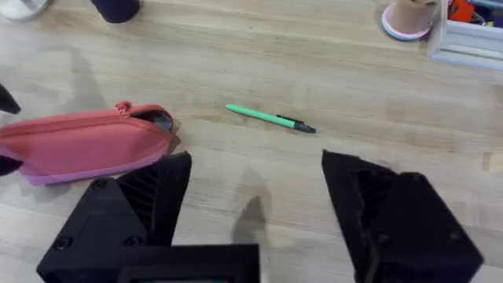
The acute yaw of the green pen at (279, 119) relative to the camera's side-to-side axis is 19°.
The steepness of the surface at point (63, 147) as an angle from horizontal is 56°.
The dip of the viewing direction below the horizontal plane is 69°.
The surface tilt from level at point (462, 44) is 48°.
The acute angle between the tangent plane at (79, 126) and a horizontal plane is 14°.
